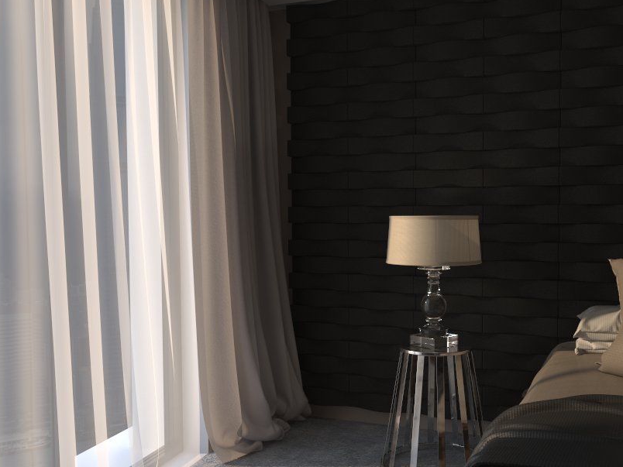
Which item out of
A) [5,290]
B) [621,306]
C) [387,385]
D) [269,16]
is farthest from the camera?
[269,16]

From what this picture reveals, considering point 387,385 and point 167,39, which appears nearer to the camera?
point 167,39

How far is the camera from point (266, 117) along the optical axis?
4103mm

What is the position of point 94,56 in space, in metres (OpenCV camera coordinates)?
(-0.79, -0.65, 2.64)

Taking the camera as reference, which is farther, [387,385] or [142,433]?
[387,385]

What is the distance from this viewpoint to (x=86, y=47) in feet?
8.28

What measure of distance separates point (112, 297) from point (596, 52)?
2583 millimetres

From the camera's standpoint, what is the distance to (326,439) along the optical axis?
148 inches

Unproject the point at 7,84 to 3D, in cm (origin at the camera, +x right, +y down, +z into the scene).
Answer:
(-92, -45, 222)

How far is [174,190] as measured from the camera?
318 centimetres

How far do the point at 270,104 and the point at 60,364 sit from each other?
2189mm

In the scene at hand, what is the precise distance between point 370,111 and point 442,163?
0.55 metres

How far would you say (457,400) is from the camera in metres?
3.73

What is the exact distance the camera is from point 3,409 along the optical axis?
224cm

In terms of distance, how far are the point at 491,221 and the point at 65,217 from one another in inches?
83.8

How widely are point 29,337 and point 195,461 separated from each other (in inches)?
56.5

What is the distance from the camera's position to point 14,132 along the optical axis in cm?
223

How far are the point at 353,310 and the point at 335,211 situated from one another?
59 cm

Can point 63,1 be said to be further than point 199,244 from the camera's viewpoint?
No

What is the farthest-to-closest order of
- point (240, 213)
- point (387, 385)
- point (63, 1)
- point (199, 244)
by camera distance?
point (387, 385)
point (240, 213)
point (199, 244)
point (63, 1)

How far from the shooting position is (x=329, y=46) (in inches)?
159

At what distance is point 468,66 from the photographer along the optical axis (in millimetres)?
3648

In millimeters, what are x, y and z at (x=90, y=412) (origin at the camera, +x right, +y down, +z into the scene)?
(-794, 648, 2556)
